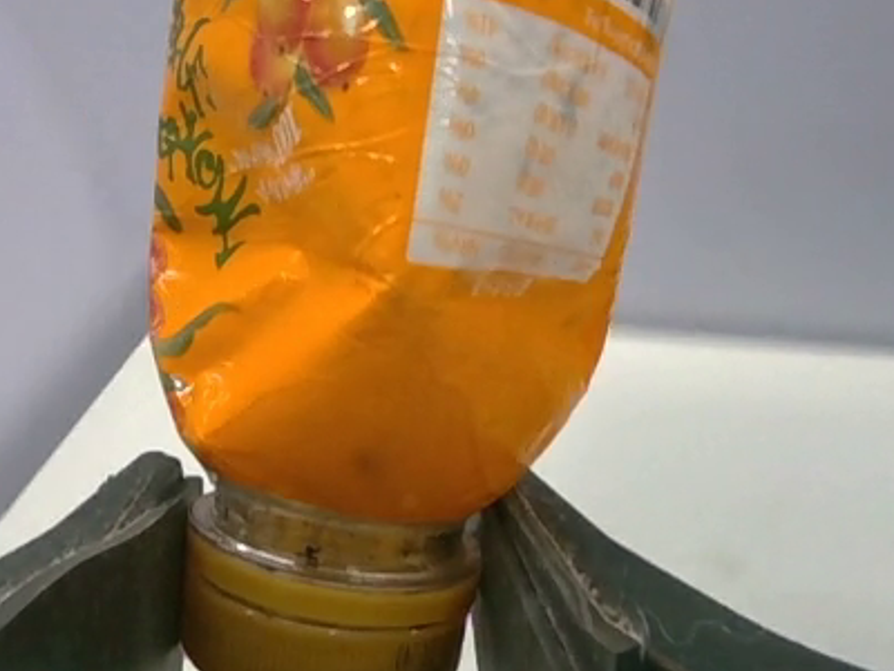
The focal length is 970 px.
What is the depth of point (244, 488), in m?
0.12
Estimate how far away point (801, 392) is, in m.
0.70
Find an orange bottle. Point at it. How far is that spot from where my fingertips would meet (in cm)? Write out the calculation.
Where the fingertips would meet: at (328, 473), depth: about 14.9 cm
Orange bottle: at (423, 3), depth: about 9.9 cm
Forward = object depth - fingertip depth = 9.9 - 14.9 = -5.0 cm
Right of the fingertips: about 1.1 cm
Down from the fingertips: about -5.4 cm
Total distance = sqrt(forward^2 + right^2 + down^2) = sqrt((-5.0)^2 + 1.1^2 + (-5.4)^2) = 7.4 cm
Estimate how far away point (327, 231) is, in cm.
10.5
